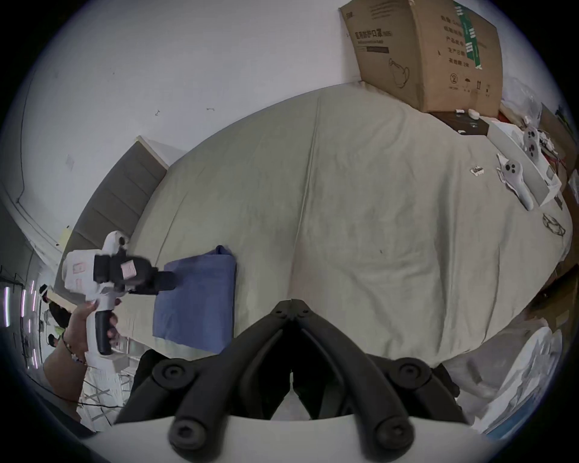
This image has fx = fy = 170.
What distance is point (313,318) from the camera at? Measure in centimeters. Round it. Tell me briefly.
About 8 centimeters from the camera.
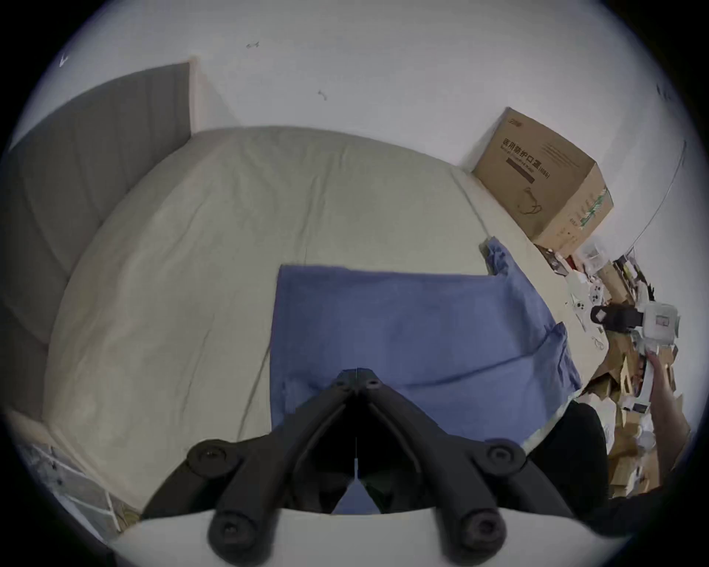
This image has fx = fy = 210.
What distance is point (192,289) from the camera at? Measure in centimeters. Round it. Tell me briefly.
About 24 centimeters from the camera.
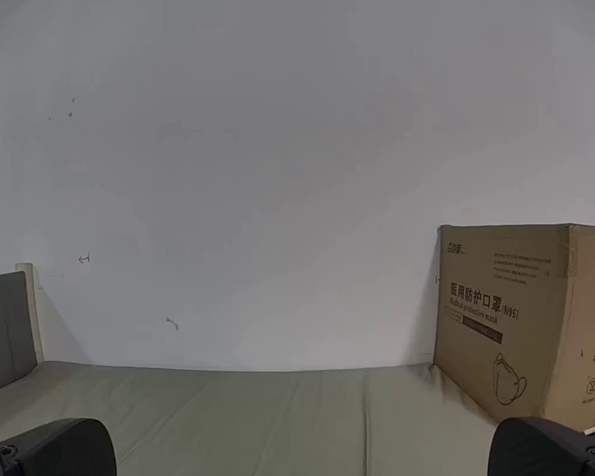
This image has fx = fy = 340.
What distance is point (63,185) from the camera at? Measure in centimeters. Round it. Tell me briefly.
About 104 centimeters from the camera.
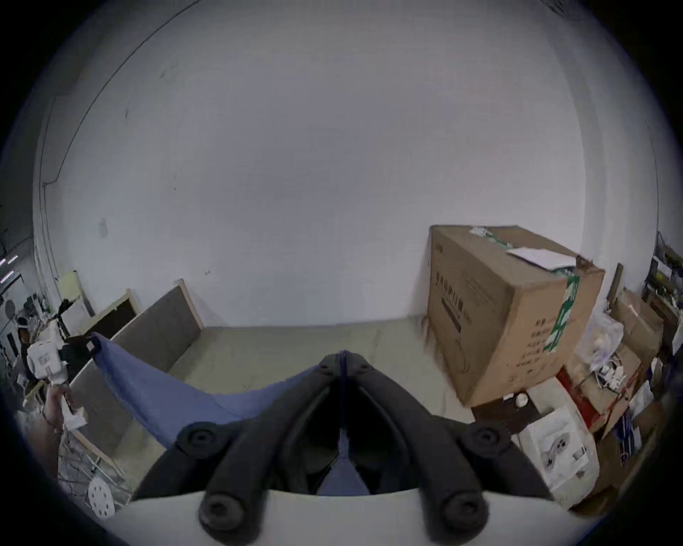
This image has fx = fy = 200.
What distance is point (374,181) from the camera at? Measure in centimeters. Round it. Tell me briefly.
About 80 centimeters from the camera.
